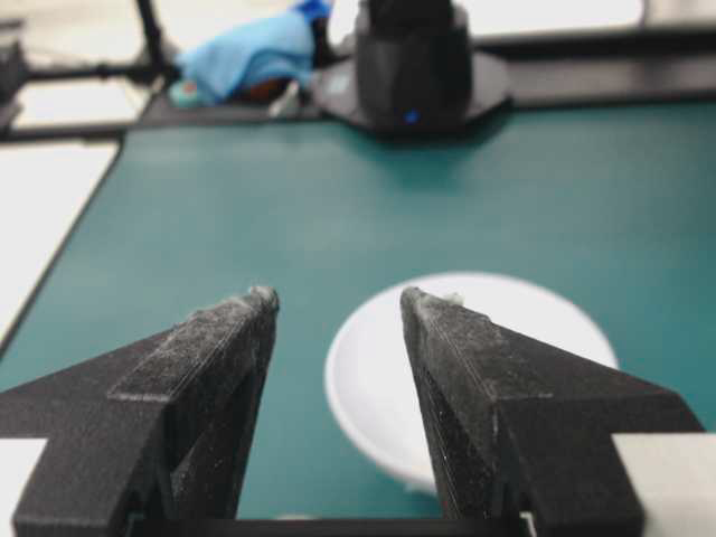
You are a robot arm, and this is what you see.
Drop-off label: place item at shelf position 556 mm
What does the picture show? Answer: Two dark gripper fingers reach over a green tabletop with a round white dish on it, with a blue cloth and black equipment at the far edge.
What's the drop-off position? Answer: 556 mm
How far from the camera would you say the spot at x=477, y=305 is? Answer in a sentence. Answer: The depth is 46.0 cm.
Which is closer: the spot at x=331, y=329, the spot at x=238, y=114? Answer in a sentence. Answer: The closer one is the spot at x=331, y=329.
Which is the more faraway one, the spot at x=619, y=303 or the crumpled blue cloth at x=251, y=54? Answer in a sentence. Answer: The crumpled blue cloth at x=251, y=54 is the more distant one.
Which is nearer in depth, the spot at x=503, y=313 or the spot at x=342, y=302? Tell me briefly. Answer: the spot at x=503, y=313
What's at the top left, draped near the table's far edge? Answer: A light blue cloth
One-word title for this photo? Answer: Gripper
